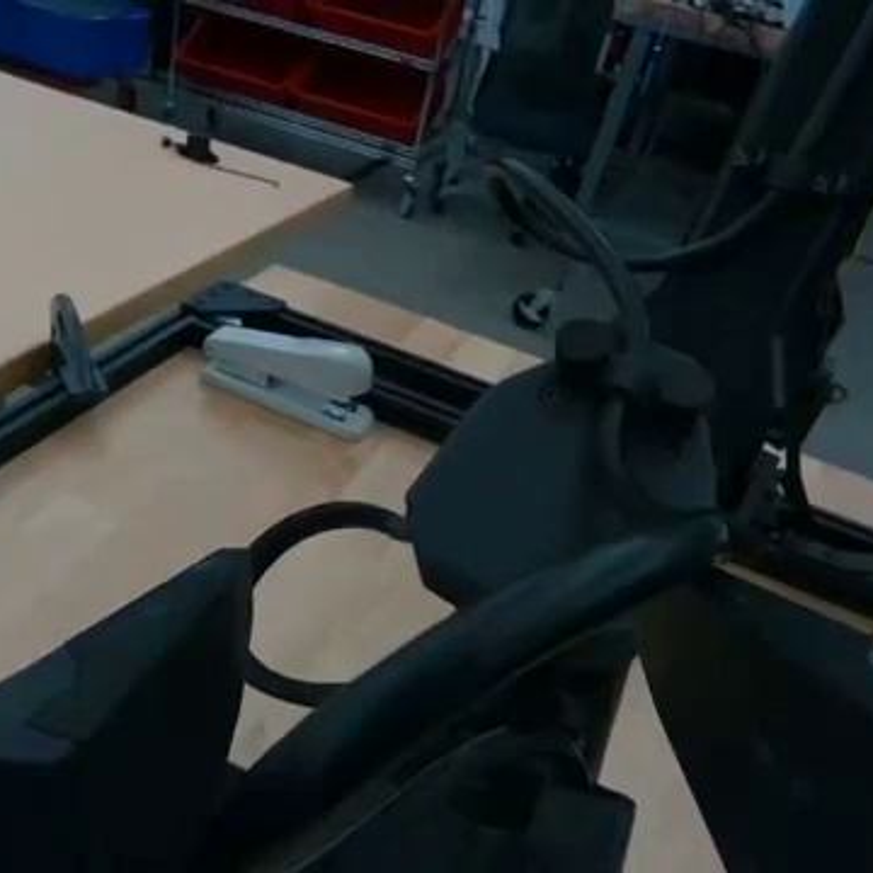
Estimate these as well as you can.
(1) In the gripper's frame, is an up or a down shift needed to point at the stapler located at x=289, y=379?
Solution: down
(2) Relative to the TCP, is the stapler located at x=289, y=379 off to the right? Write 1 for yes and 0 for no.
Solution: 0
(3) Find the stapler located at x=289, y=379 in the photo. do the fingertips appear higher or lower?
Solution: lower
